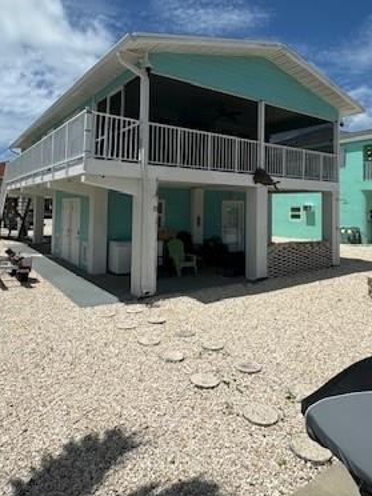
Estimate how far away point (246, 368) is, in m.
5.379
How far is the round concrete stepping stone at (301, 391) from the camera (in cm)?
473.0
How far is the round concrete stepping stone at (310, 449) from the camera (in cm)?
352.3
